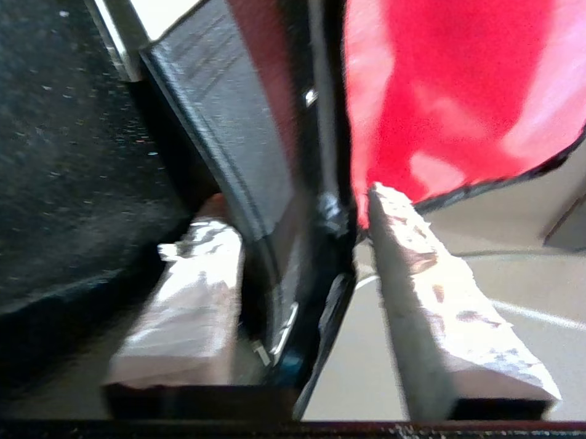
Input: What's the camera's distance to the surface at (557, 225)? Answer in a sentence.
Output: The distance from the camera to the surface at (557, 225) is 41.2 centimetres.
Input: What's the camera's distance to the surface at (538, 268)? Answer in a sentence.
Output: The distance from the camera to the surface at (538, 268) is 47.8 centimetres.
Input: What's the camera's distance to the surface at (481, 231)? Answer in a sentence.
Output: The distance from the camera to the surface at (481, 231) is 47.5 centimetres.
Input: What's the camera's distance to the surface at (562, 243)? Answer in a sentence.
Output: The distance from the camera to the surface at (562, 243) is 43.0 centimetres.
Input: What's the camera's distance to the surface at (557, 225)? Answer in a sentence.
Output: The distance from the camera to the surface at (557, 225) is 41.2 centimetres.
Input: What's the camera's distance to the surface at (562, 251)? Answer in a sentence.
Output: The distance from the camera to the surface at (562, 251) is 43.9 centimetres.
